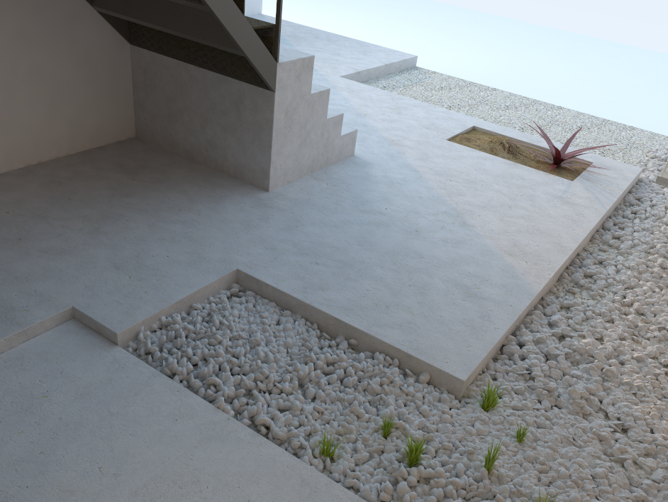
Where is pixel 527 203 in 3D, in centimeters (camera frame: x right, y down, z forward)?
(125, -30, 409)

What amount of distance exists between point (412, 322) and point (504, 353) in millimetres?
451

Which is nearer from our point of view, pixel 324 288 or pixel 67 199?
pixel 324 288

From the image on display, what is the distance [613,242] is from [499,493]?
2.39 metres

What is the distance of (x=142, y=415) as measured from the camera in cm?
216

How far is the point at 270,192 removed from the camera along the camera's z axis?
3.76 metres

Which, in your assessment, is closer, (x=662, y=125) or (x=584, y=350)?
(x=584, y=350)

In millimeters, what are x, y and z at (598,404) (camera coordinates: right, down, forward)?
(1090, 629, 2530)

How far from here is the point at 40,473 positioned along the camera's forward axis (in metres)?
1.89

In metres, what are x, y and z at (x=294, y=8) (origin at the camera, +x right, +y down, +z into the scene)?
(-0.82, -5.01, 13.62)

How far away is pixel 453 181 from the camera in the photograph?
14.0 ft

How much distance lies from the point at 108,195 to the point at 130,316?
115cm

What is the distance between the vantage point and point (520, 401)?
250 centimetres

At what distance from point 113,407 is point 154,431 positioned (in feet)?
0.64

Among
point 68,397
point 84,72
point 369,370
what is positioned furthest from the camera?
point 84,72

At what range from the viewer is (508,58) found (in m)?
11.9

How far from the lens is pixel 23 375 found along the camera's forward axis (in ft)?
7.43

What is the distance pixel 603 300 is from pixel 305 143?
1937mm

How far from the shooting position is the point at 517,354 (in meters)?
2.73

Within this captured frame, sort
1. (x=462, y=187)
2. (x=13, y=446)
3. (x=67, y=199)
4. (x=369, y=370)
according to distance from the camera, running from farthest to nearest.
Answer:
(x=462, y=187) → (x=67, y=199) → (x=369, y=370) → (x=13, y=446)

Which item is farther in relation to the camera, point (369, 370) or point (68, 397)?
point (369, 370)

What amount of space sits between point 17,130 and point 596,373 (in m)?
3.26

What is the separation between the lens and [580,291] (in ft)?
11.2
